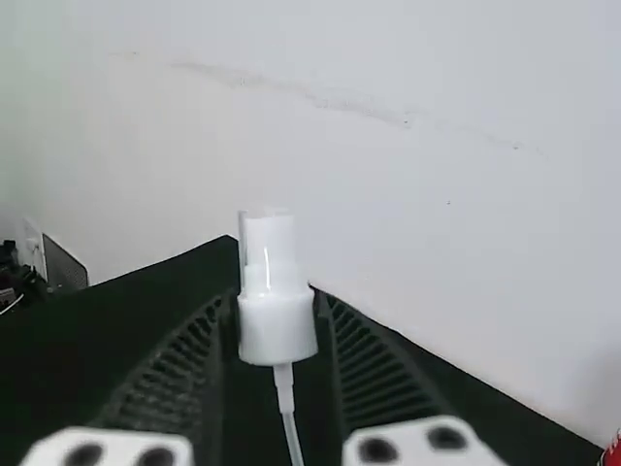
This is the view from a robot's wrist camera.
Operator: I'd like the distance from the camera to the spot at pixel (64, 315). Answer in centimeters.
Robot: 44.9
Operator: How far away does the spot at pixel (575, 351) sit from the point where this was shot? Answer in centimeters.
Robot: 38.4
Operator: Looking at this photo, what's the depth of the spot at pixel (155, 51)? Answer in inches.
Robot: 27.2
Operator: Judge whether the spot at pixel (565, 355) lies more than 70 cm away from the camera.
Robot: no
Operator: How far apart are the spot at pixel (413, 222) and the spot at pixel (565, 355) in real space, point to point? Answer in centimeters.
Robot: 17.9
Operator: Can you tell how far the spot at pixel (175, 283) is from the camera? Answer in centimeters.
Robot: 50.9
